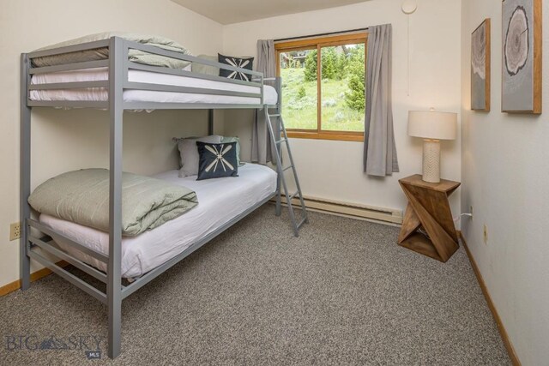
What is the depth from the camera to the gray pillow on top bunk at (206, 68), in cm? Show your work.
Edge pixels: (191, 68), (219, 68)
True size parallel to the image plane ~ 28.7 cm
Apparent size = 219 - 191 = 28 px
Focal length ~ 300 px
Distance = focal length * true size / apparent size = 300 * 28.7 / 28 = 307.5 cm
